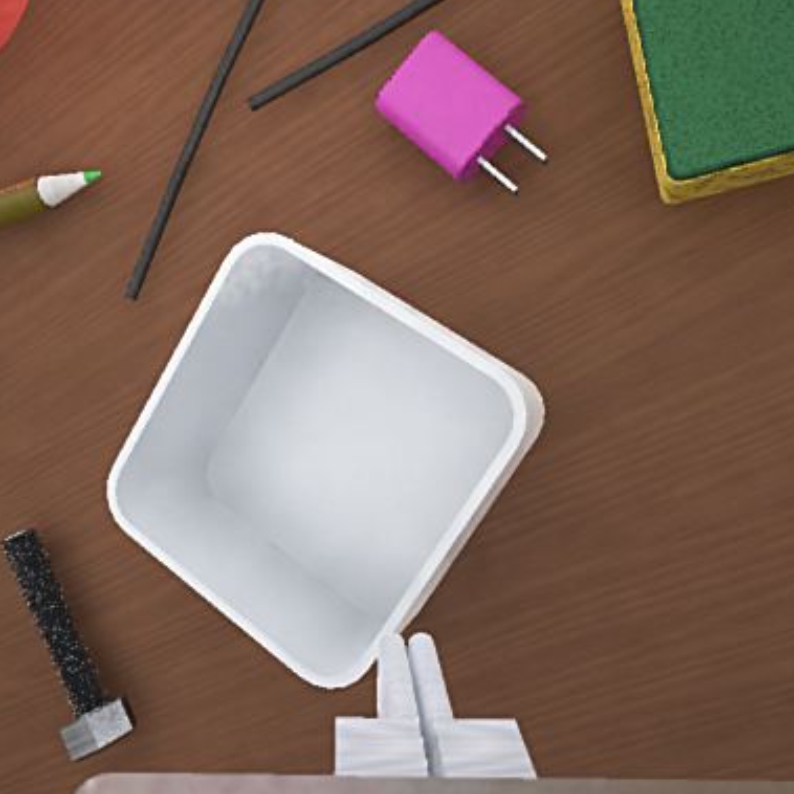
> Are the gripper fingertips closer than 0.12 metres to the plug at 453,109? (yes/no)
no
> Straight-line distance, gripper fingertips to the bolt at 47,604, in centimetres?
Around 17.9 centimetres to the bolt at 47,604.
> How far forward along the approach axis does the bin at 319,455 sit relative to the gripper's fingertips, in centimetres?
Approx. 10.1 centimetres.
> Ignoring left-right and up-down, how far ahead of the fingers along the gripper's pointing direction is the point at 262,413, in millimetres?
Approximately 113 millimetres.
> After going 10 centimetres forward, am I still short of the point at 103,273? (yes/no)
yes
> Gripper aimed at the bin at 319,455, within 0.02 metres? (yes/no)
no
